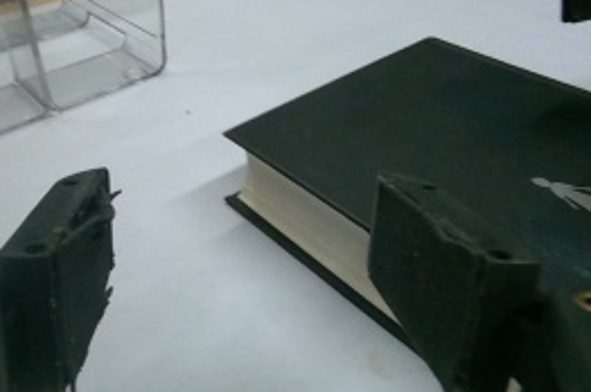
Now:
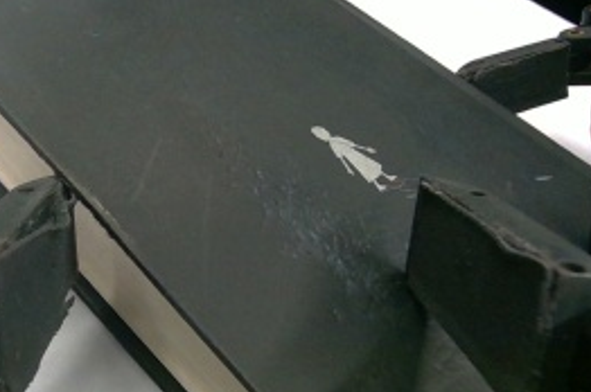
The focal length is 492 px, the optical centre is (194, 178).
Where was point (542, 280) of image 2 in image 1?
on the gripper
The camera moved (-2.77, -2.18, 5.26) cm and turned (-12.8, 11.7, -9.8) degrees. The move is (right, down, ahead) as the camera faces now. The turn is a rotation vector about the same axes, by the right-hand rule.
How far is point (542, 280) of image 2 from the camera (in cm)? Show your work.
In image 1: it moves with the camera, so can't triangulate
Estimated depth ≈ 6.7 cm
